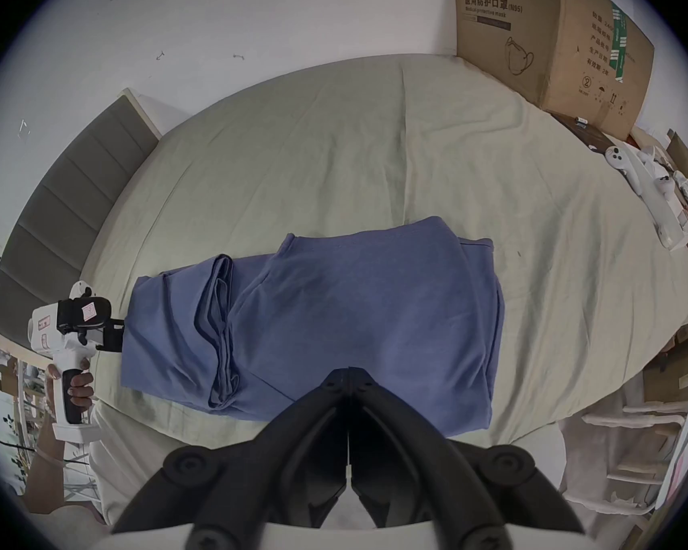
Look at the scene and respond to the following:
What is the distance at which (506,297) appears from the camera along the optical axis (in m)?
0.183

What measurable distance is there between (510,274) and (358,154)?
0.850 feet

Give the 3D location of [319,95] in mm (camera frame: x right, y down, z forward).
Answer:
(-65, -460, 466)

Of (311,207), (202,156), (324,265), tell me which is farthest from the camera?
(202,156)

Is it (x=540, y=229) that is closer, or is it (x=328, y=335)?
(x=328, y=335)

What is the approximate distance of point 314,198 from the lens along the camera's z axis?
28.2 cm

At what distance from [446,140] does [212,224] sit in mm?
386

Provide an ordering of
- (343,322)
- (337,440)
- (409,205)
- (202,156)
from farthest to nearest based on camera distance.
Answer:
(202,156) > (409,205) > (343,322) > (337,440)

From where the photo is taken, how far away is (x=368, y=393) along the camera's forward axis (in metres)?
0.077

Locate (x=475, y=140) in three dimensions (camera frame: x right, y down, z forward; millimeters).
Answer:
(211, -218, 288)

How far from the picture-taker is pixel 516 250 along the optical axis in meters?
0.201

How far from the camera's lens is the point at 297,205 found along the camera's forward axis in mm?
283

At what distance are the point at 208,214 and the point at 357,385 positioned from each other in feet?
1.171

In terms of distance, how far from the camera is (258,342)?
180 mm

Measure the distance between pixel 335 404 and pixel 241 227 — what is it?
0.276 meters

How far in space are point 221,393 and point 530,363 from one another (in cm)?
28.3

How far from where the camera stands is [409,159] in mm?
283

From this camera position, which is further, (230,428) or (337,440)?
(230,428)

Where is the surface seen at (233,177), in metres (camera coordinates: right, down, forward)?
(-0.197, -0.173, 0.352)

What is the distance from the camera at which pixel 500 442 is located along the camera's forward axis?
13.1 centimetres

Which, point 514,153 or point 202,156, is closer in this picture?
point 514,153

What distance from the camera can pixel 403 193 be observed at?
25.8 centimetres

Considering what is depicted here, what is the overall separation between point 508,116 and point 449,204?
1.108 ft
